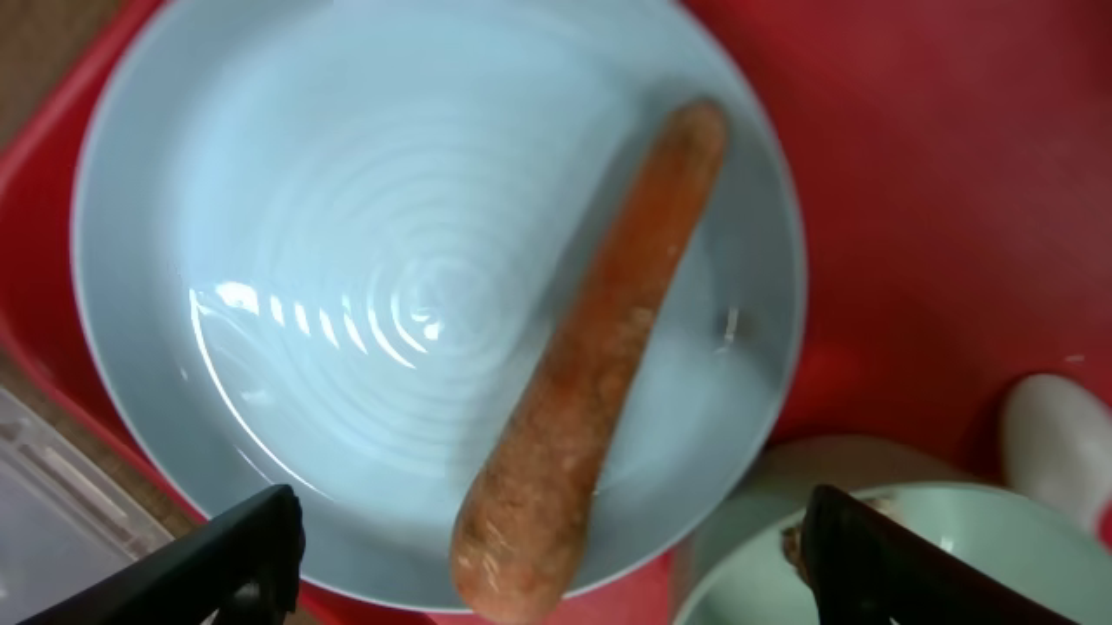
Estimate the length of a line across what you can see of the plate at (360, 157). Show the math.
Actual span ≈ 18.3 cm
Opposite edges: (79, 305), (801, 305)
Span in the image = 801 - 79 = 722 px
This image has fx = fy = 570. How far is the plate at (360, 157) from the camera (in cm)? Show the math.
Distance = focal length × actual span / span in the image = 570 × 18.3 / 722 = 14.4 cm
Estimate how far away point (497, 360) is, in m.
0.169
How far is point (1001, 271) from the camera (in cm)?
15.9
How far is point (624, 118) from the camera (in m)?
0.147
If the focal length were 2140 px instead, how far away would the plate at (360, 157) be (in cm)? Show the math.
Distance = focal length × actual span / span in the image = 2140 × 18.3 / 722 = 54.2 cm
